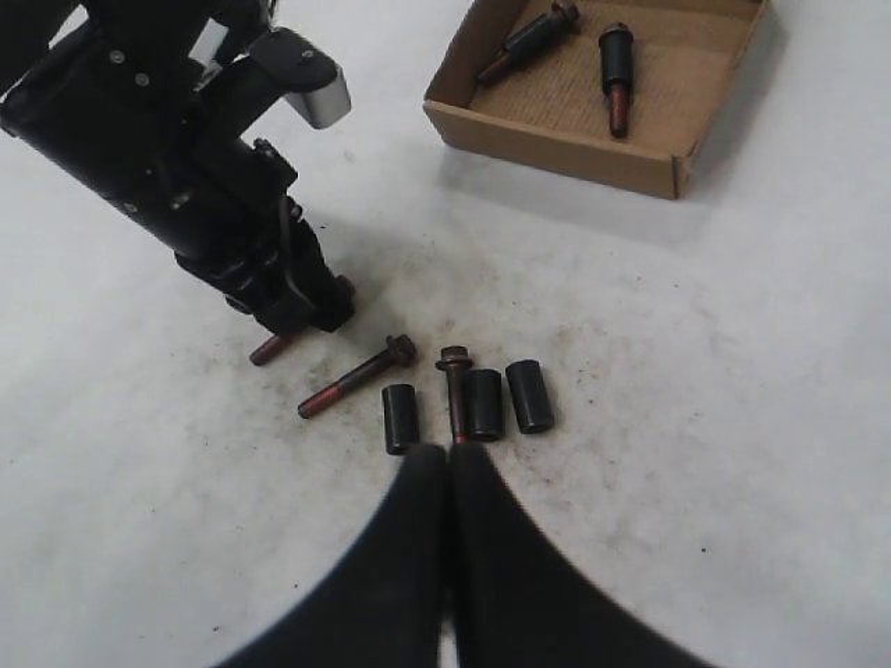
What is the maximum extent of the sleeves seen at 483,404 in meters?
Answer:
Around 0.037 meters long.
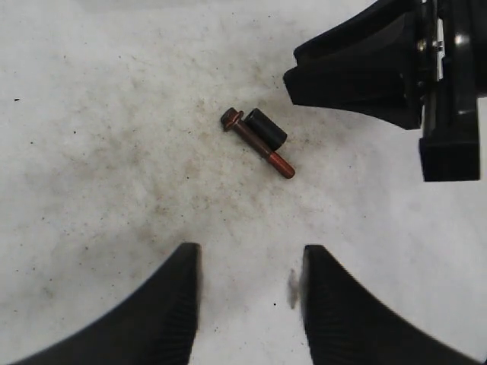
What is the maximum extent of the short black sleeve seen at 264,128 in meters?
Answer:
Around 0.035 meters long.
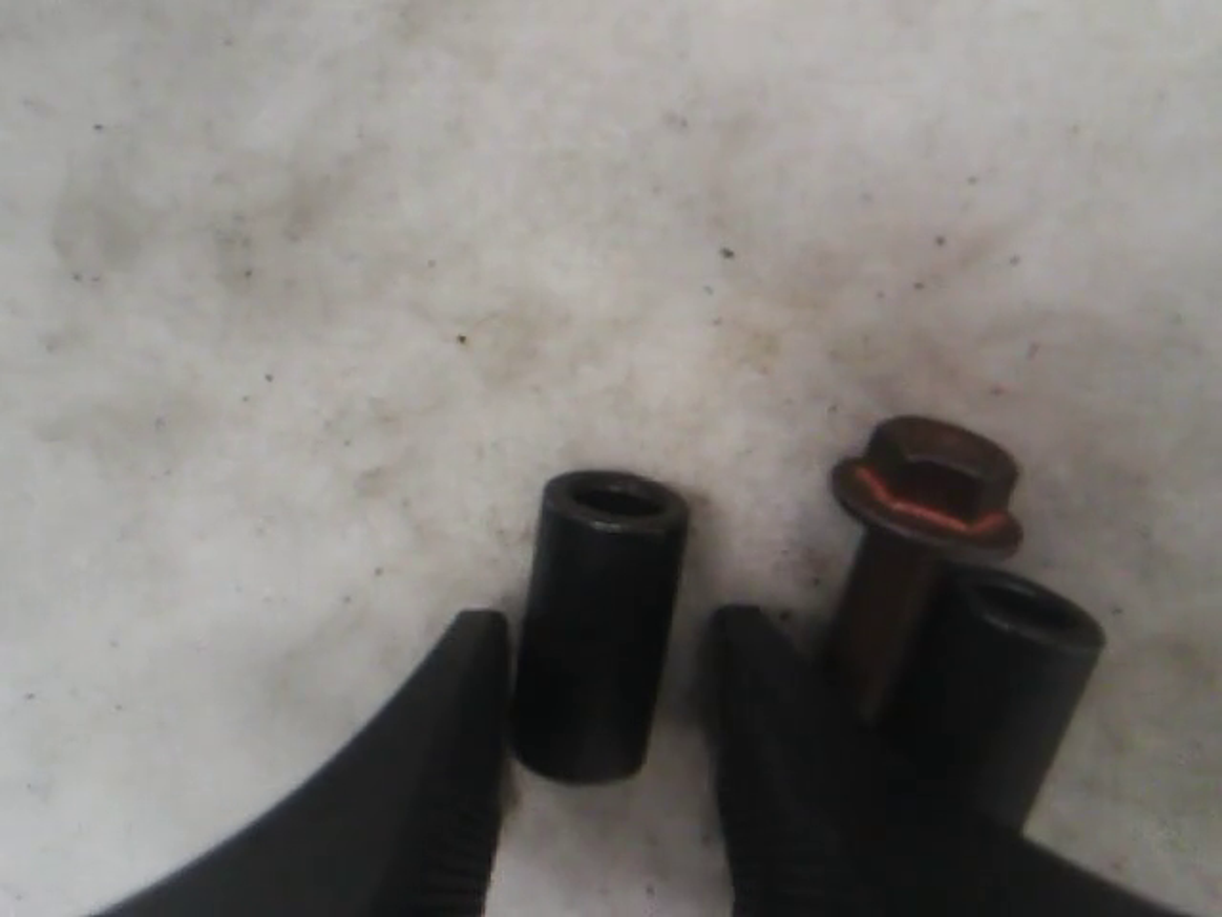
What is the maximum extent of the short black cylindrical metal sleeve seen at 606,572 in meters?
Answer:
Around 0.036 meters long.
